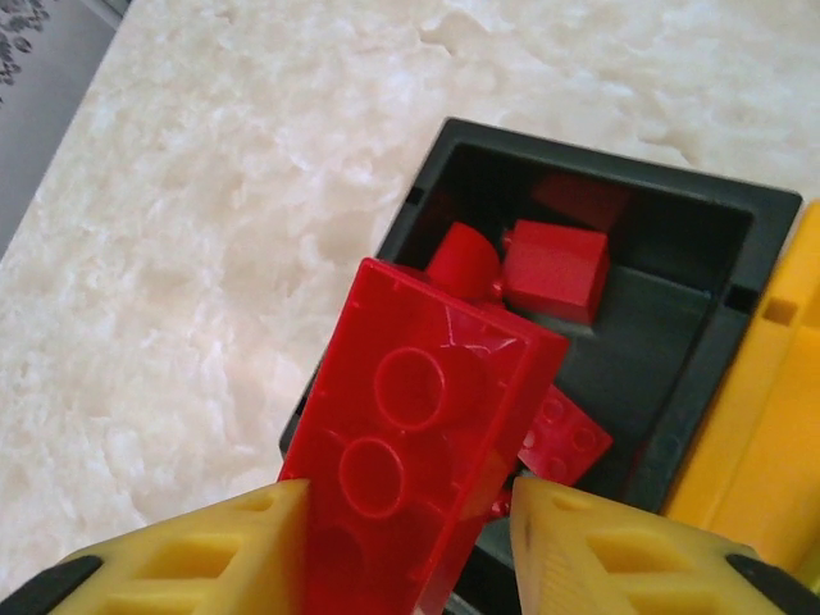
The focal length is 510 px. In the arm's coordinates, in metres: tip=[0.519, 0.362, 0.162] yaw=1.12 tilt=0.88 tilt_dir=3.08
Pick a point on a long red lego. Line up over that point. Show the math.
Long red lego: at (410, 437)
Where the gripper would land: (413, 503)
Gap right in the image ≈ 0.006 m
Gap up in the image ≈ 0.010 m
Image right, in the arm's axes = (cos(yaw), sin(yaw)) = (cos(1.12), sin(1.12)) = (0.436, 0.900)
Image up, in the arm's axes = (-sin(yaw), cos(yaw)) = (-0.900, 0.436)
Move = gap right × image right + gap up × image up = 0.006 × (0.436, 0.900) + 0.010 × (-0.900, 0.436) = (-0.006, 0.010) m
Target = tip + move = (0.519, 0.362) + (-0.006, 0.010) = (0.513, 0.372) m
Length of the move = √((-0.006)² + 0.010²) = 0.012 m
Lined up already (within 0.02 m)? 0.012 < 0.02, so yes
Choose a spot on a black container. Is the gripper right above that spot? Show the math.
Black container: at (601, 160)
Where the gripper would land: (413, 503)
Gap right in the image ≈ 0.042 m
Gap up in the image ≈ 0.105 m
Image right, in the arm's axes = (cos(yaw), sin(yaw)) = (cos(1.12), sin(1.12)) = (0.436, 0.900)
Image up, in the arm's axes = (-sin(yaw), cos(yaw)) = (-0.900, 0.436)
Move = gap right × image right + gap up × image up = 0.042 × (0.436, 0.900) + 0.105 × (-0.900, 0.436) = (-0.076, 0.084) m
Target = tip + move = (0.519, 0.362) + (-0.076, 0.084) = (0.443, 0.446) m
Length of the move = √((-0.076)² + 0.084²) = 0.113 m
Lined up (within 0.02 m)? 0.113 ≥ 0.02, so no
